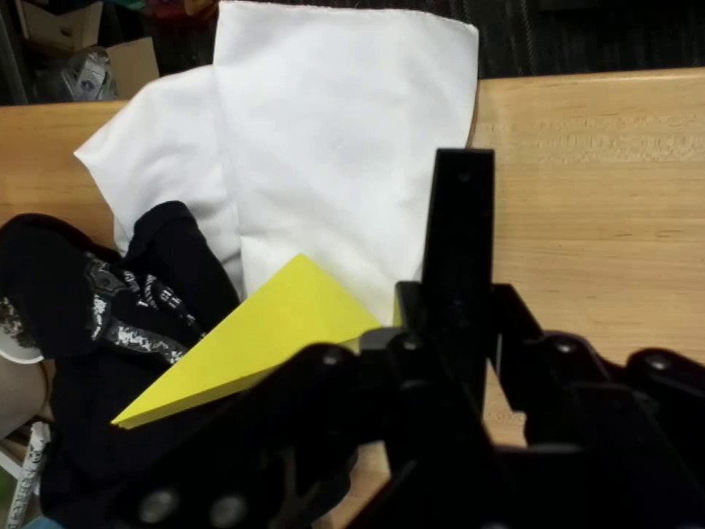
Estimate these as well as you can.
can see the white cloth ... yes
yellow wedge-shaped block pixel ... (x=267, y=334)
